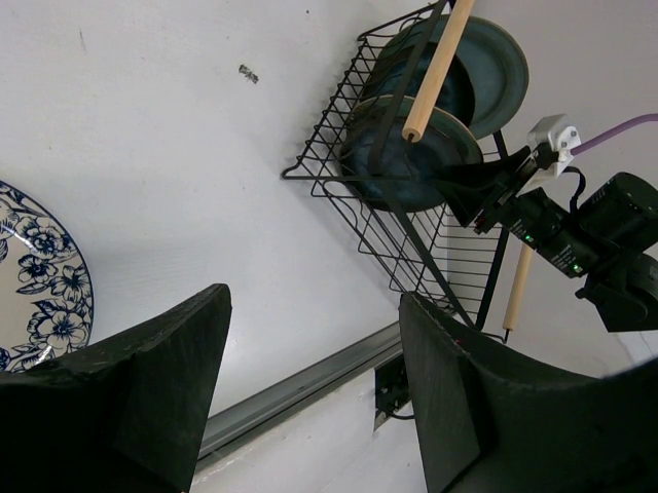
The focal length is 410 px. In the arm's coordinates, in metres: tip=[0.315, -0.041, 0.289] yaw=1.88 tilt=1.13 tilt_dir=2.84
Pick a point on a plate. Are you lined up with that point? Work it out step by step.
Plate: pixel (46, 295)
Going straight down, the gripper lands at: (71, 259)
Offset right in the image ≈ -0.014 m
Offset up in the image ≈ -0.028 m
Image right, in the arm's axes = (cos(yaw), sin(yaw)) = (cos(1.88), sin(1.88)) = (-0.304, 0.953)
Image up, in the arm's axes = (-sin(yaw), cos(yaw)) = (-0.953, -0.304)
Move = offset right · image right + offset up · image up = -0.014 · (-0.304, 0.953) + (-0.028) · (-0.953, -0.304) = (0.031, -0.005) m
New position = tip + move = (0.315, -0.041) + (0.031, -0.005) = (0.346, -0.046) m
Length of the move = √(0.031² + (-0.005)²) = 0.031 m
Lined up (within 0.02 m)? 0.031 ≥ 0.02, so no
